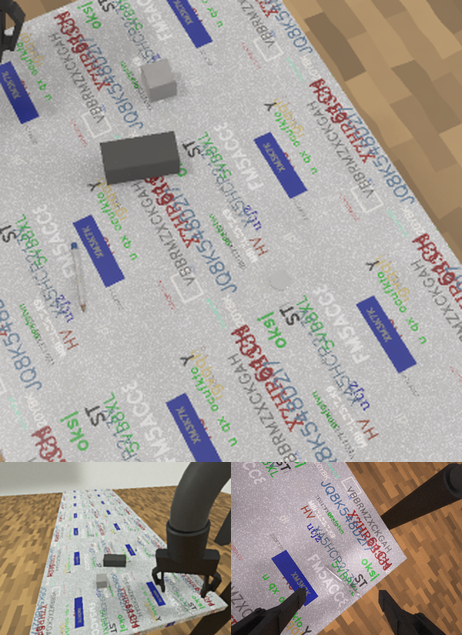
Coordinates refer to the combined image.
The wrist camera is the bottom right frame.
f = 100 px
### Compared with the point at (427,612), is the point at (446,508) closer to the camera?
no

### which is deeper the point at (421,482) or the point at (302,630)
The point at (421,482) is more distant.

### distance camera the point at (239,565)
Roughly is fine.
Around 15 centimetres.

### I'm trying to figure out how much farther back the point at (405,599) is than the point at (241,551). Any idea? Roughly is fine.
Something like 83 centimetres.

